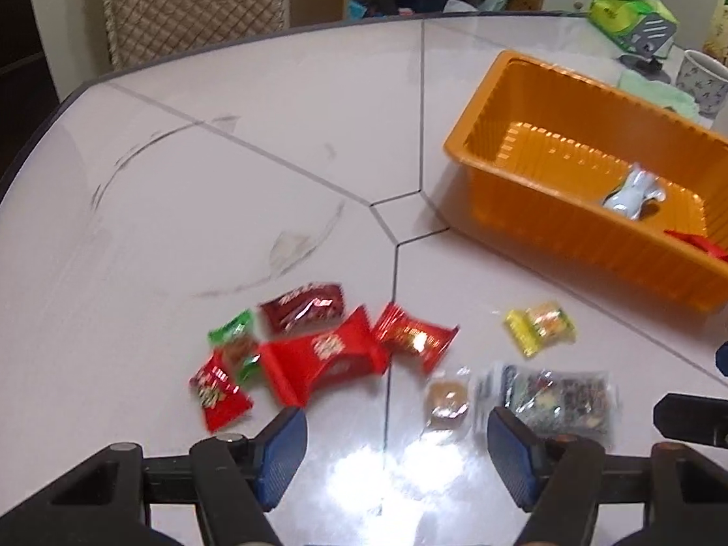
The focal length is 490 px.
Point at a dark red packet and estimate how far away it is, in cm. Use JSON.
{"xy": [318, 301], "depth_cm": 29.4}
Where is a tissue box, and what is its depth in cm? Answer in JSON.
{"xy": [640, 27], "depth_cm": 57.7}
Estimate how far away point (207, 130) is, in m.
0.409
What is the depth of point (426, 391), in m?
0.280
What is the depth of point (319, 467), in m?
0.246
